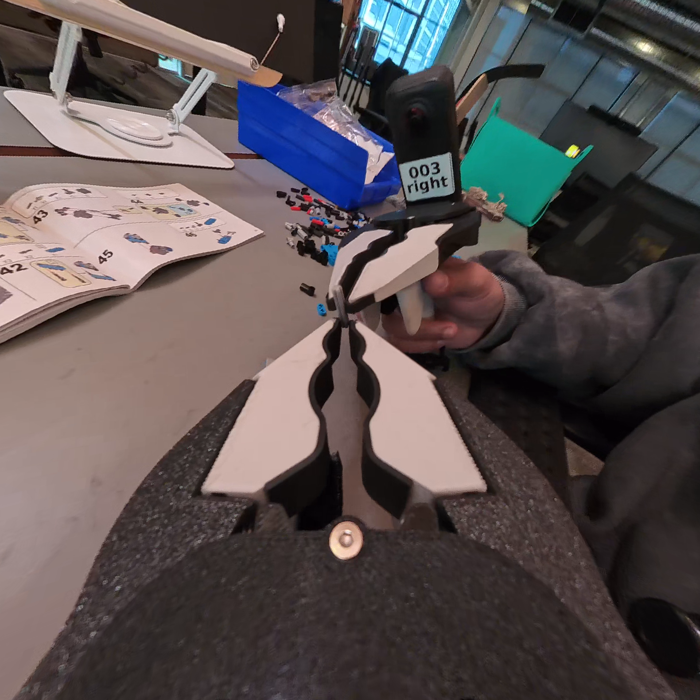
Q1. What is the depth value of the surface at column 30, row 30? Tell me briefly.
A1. Along the camera's viewing axis, the surface at column 30, row 30 is 2.33 meters out.

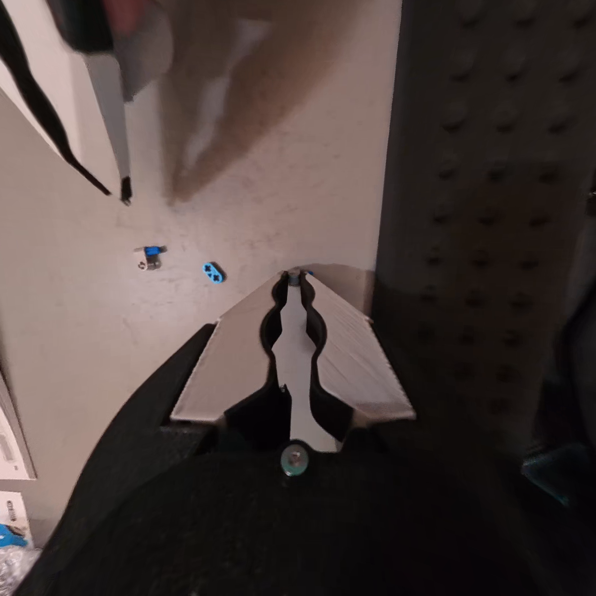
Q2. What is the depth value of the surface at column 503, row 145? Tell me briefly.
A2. Along the camera's viewing axis, the surface at column 503, row 145 is 0.12 meters out.

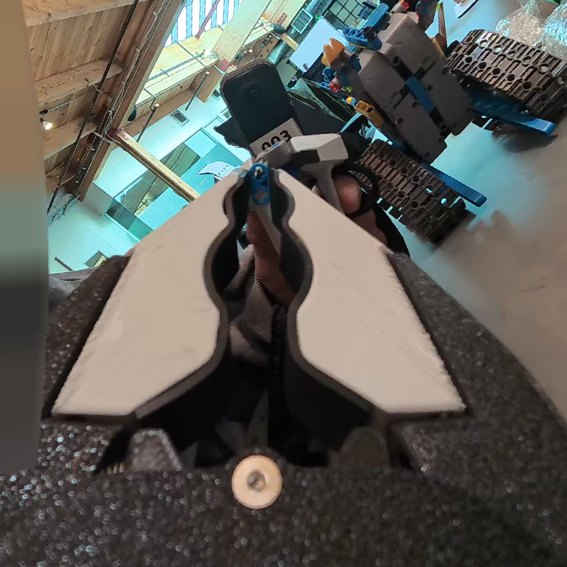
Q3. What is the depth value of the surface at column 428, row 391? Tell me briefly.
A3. Along the camera's viewing axis, the surface at column 428, row 391 is 0.07 meters out.

